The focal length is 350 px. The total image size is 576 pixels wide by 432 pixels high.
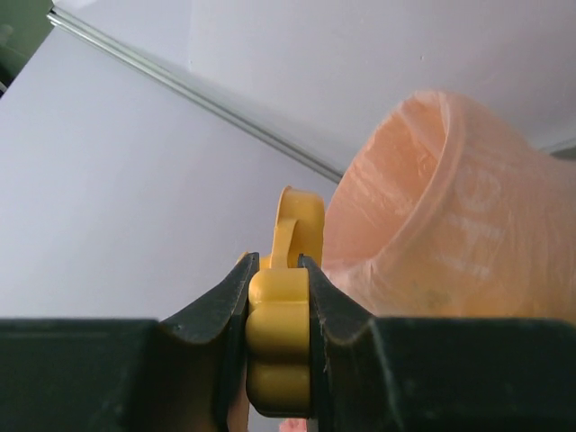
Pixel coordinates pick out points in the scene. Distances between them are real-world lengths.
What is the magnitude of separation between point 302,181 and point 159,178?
37.1cm

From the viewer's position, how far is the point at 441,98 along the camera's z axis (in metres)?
0.340

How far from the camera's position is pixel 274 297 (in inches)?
4.43

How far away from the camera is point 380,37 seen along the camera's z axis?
0.497 m

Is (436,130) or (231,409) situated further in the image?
(436,130)

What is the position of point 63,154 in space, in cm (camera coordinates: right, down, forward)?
(-51.4, -15.4, 81.9)

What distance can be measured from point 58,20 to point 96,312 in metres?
0.699

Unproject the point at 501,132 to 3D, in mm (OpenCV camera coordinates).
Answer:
(202, -81, 323)

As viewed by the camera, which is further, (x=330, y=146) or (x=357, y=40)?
(x=330, y=146)

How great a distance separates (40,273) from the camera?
779mm

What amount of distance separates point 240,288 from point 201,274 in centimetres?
80.0

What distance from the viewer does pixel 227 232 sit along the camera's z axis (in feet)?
2.954

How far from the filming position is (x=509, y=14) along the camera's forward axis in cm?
38.7

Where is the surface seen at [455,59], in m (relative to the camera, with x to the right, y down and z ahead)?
(0.232, -0.216, 0.471)

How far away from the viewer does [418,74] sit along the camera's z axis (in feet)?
1.723

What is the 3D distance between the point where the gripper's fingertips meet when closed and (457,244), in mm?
207

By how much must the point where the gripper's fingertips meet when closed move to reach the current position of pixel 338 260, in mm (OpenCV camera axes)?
(72, 33, 296)

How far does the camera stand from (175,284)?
85.2cm

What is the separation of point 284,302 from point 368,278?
22.5 cm

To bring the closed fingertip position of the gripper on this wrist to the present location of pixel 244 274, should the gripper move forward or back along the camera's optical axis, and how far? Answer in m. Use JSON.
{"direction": "back", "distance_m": 0.032}

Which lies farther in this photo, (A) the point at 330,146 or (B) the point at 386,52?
(A) the point at 330,146

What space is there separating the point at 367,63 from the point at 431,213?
0.359 metres

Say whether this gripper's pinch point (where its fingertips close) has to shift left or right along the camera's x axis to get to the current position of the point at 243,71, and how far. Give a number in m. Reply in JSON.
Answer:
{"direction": "left", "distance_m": 0.081}

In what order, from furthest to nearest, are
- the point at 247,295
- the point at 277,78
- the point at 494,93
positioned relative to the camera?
1. the point at 277,78
2. the point at 494,93
3. the point at 247,295

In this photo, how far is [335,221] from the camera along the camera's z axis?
0.492m

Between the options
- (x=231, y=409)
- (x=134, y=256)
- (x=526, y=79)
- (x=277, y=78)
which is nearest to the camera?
(x=231, y=409)

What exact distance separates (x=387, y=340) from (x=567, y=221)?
0.360 metres
